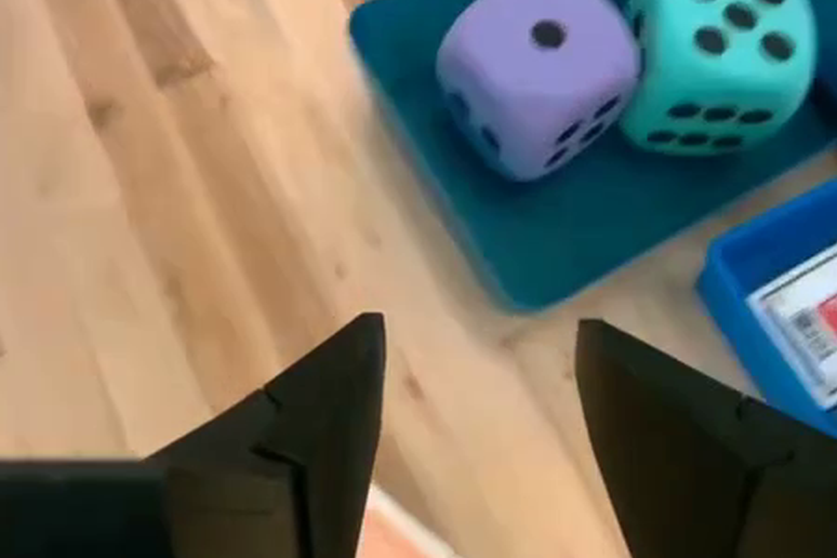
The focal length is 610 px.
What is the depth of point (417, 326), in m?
0.332
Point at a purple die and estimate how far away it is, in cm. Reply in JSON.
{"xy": [538, 60], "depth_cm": 28.6}
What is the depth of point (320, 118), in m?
0.371
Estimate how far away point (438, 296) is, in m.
0.337
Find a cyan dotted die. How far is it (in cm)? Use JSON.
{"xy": [718, 12], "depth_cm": 29.7}
